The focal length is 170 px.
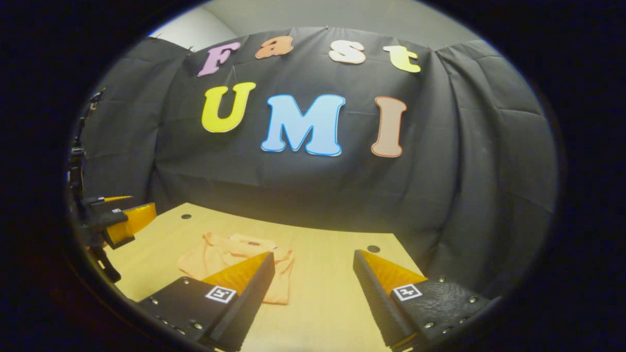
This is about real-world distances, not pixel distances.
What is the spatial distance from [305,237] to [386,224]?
37.7 cm

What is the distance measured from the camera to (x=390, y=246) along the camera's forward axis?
52.7 cm

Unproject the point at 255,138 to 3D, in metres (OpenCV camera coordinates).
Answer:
(-0.250, -0.189, 0.673)

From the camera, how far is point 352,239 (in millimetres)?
585

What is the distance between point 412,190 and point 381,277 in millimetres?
674

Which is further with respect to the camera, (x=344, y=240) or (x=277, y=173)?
(x=277, y=173)

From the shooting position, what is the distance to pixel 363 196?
66.6 cm

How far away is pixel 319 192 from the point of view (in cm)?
67.5

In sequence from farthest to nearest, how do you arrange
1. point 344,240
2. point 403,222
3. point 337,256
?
1. point 403,222
2. point 344,240
3. point 337,256

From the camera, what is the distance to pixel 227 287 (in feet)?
0.229

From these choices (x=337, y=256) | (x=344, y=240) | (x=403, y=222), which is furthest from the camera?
(x=403, y=222)

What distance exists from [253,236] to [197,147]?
1.892 feet

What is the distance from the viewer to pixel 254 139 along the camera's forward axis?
67.4 cm

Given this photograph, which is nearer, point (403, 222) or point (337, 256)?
point (337, 256)

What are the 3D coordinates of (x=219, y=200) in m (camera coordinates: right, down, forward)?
(-0.459, 0.131, 0.702)

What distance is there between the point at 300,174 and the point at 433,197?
632 millimetres

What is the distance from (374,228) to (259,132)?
2.319 ft

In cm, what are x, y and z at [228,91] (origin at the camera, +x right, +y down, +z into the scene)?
(-43.3, -50.2, 65.7)

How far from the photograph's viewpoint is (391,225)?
669mm

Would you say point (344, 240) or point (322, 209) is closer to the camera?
point (344, 240)

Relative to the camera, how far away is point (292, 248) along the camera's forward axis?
1.652ft

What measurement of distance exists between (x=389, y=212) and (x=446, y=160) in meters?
0.406

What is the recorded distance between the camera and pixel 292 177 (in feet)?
2.216
